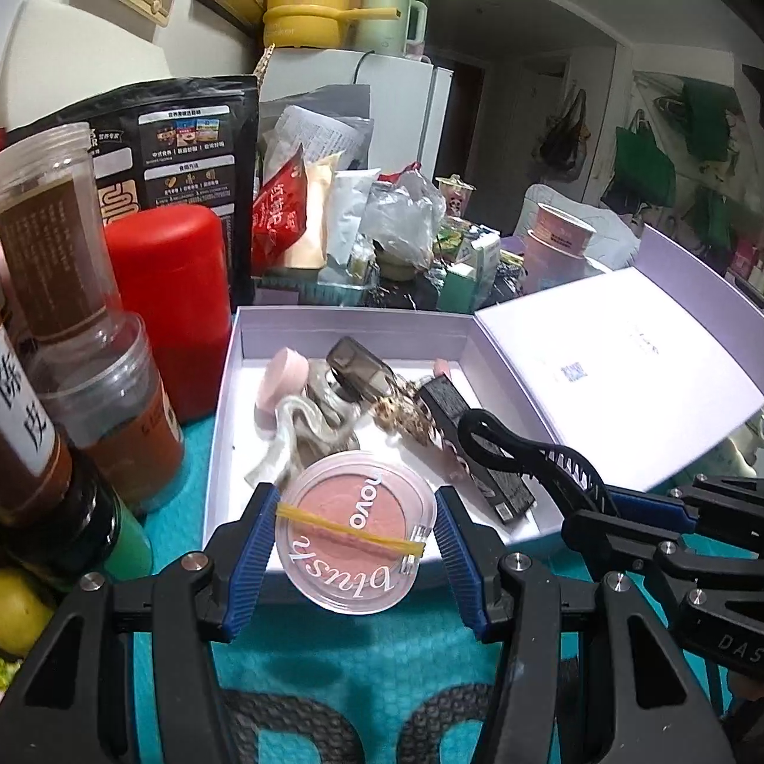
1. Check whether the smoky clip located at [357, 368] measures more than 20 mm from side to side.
yes
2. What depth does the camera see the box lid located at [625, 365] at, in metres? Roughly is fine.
0.23
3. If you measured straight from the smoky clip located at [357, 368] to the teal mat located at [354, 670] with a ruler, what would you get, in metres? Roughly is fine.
0.21
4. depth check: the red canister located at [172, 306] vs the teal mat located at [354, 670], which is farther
red canister
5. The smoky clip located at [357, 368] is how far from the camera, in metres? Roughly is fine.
0.28
